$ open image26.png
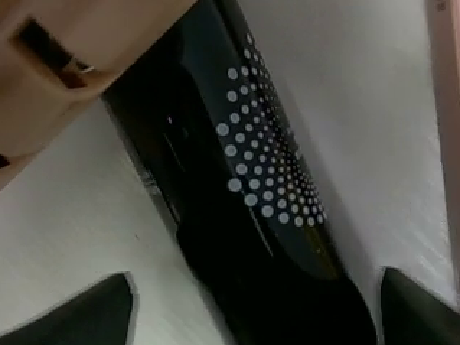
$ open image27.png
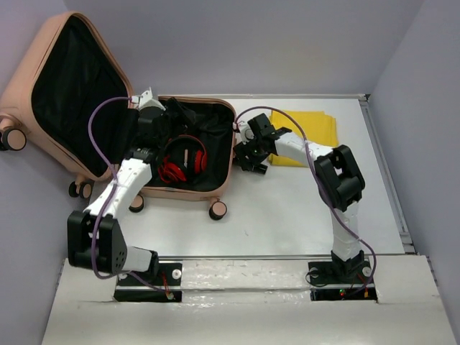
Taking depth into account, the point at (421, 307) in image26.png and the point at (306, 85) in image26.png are 0.071 m apart.
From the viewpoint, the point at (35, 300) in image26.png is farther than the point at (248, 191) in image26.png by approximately 0.072 m.
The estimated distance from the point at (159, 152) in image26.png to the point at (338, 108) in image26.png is 0.057 m.
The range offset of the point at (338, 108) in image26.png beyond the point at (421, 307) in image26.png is 0.047 m.
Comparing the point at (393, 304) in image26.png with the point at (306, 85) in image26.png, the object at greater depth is the point at (306, 85) in image26.png.
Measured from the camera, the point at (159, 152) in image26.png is 0.121 m away.
